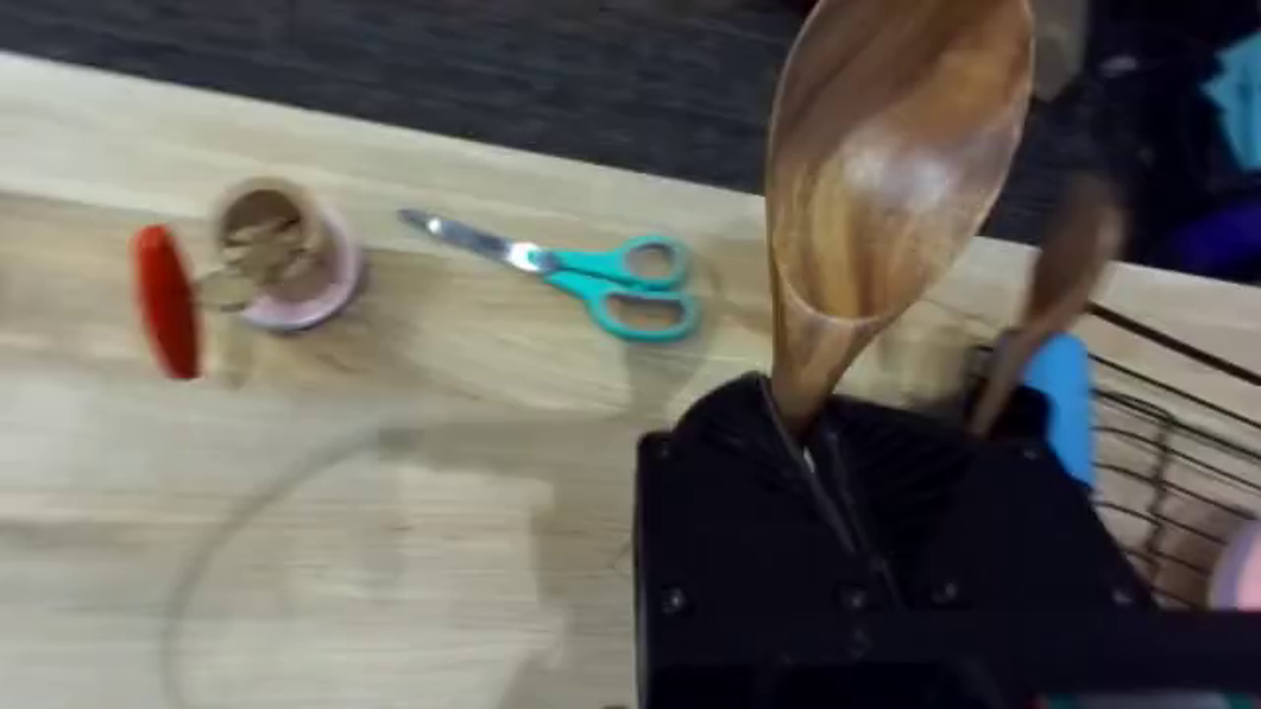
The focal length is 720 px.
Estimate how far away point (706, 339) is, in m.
0.510
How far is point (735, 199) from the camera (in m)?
0.545
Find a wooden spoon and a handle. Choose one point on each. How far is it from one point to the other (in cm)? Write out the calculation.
Wooden spoon: pixel (1084, 239), depth ≈ 33.9 cm
Handle: pixel (164, 288), depth ≈ 32.1 cm
Offset across the image ≈ 42.4 cm
Depth offset = 33.9 - 32.1 = 1.8 cm
Distance = sqrt(offset across the image^2 + depth offset^2) = sqrt(42.4^2 + 1.8^2) = 42.4 cm
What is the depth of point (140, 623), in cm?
38.8
